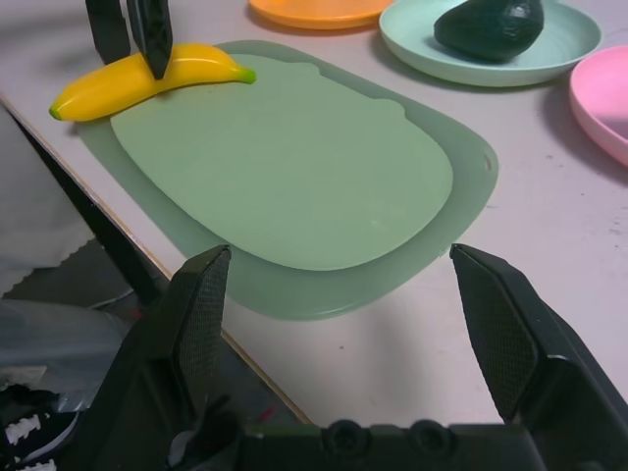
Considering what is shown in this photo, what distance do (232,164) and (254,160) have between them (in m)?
0.016

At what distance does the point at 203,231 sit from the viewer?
0.741 ft

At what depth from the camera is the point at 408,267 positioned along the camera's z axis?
0.203 metres

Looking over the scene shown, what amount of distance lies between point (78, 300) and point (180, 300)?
1229 millimetres

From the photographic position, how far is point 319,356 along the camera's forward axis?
171 mm

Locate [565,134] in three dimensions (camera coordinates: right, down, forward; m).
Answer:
(0.185, -0.072, 0.275)

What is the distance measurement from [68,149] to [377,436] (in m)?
0.311

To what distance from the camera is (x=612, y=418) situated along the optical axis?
0.217 feet

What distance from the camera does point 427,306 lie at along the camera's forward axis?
186 mm

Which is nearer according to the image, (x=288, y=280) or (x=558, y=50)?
(x=288, y=280)

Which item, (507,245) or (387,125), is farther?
(387,125)

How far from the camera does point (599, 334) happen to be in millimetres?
173

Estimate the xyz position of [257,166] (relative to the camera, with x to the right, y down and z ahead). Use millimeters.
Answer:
(-35, -47, 264)

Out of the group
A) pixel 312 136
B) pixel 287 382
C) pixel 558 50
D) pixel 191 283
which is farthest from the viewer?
pixel 558 50

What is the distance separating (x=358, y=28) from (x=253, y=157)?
241 mm

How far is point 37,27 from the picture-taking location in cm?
45.6

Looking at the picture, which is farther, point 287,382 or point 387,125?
point 387,125

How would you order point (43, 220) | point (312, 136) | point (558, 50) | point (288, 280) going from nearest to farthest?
point (288, 280) → point (312, 136) → point (558, 50) → point (43, 220)

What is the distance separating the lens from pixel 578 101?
0.835ft

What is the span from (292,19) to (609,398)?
43.1 cm

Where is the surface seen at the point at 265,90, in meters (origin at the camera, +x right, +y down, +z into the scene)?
(-0.037, -0.125, 0.333)

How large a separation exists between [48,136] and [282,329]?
255 mm

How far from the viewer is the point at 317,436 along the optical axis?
0.061m
